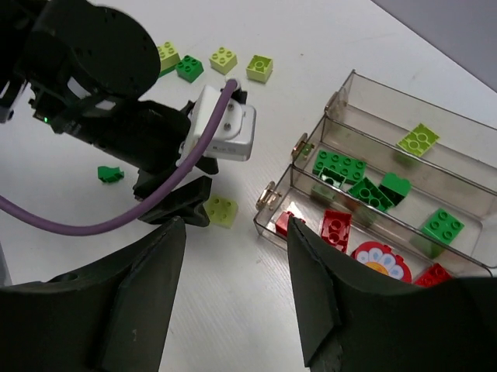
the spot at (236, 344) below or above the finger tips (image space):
below
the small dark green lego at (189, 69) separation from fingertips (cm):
40
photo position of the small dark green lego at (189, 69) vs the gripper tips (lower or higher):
higher
